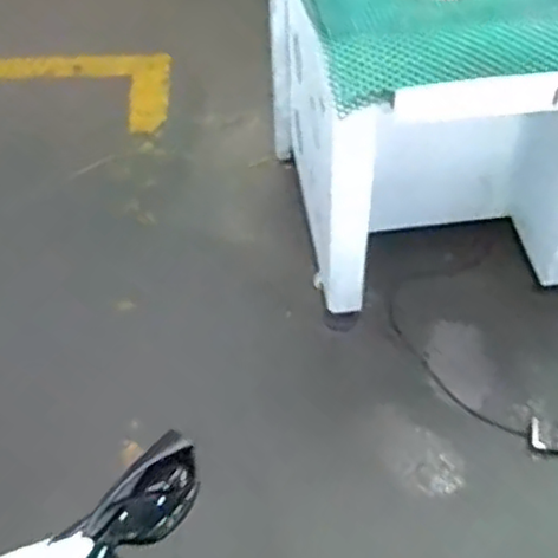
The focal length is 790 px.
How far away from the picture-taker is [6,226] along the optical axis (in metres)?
2.10

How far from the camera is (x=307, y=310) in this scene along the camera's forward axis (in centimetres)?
187.2

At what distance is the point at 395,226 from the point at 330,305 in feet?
0.94

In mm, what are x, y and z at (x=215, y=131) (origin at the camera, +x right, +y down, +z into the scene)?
(-179, -428, 2309)

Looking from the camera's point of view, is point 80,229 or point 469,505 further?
point 80,229

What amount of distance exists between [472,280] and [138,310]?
2.688 feet

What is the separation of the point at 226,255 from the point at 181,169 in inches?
14.35

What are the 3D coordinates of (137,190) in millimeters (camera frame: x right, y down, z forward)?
(-378, -240, 2184)

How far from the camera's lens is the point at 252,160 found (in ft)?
7.30

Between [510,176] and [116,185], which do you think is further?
[116,185]

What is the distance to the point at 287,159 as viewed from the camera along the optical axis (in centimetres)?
219.8

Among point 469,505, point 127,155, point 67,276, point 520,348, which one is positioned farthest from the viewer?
point 127,155

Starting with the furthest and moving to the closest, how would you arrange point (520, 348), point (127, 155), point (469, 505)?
point (127, 155), point (520, 348), point (469, 505)

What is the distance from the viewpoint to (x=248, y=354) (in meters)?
1.83

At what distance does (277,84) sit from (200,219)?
411 mm

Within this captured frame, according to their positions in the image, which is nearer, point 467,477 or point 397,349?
point 467,477

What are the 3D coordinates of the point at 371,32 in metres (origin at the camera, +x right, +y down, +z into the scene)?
(0.154, -0.407, 1.284)

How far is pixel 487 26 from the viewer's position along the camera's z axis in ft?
4.15

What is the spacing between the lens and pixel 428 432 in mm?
1684

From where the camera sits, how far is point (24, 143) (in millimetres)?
2249

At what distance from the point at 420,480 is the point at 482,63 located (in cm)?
85.3

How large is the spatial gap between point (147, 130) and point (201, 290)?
0.62 metres

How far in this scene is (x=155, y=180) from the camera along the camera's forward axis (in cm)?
221.7
